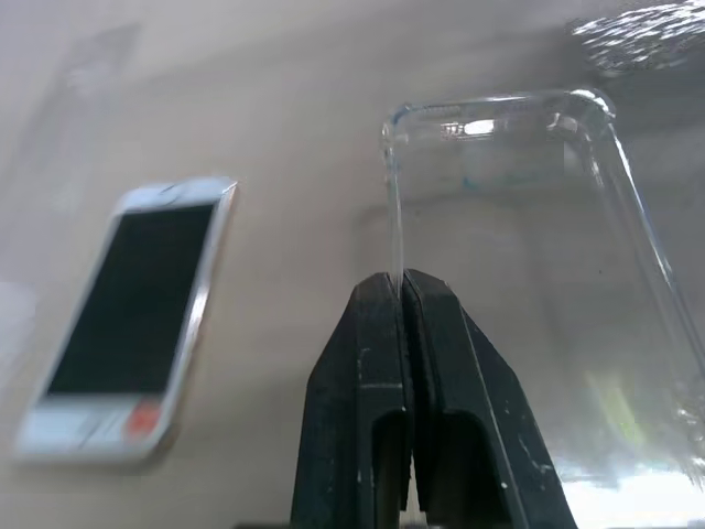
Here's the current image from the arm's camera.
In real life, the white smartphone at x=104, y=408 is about 12.1 centimetres long.
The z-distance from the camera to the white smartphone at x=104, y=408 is 14.7 centimetres.
